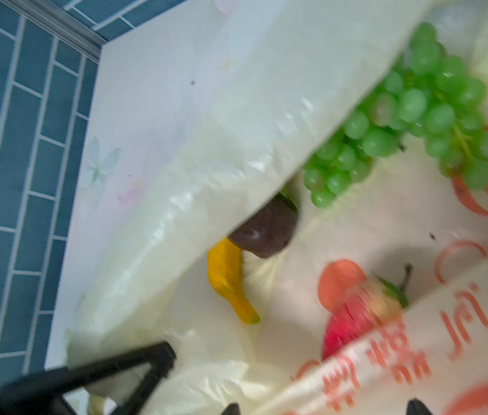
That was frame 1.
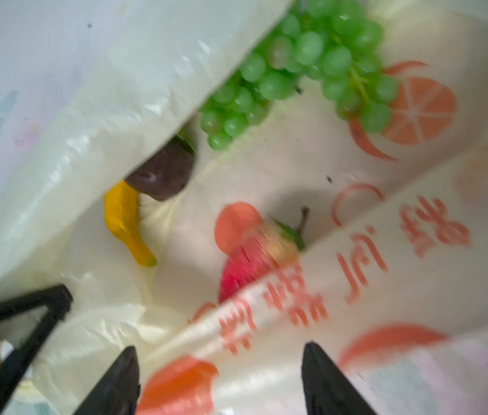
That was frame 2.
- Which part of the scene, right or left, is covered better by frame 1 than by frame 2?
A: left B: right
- A: left
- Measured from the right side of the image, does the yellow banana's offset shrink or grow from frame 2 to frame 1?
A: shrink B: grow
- A: shrink
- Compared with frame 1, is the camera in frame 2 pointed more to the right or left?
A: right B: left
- A: right
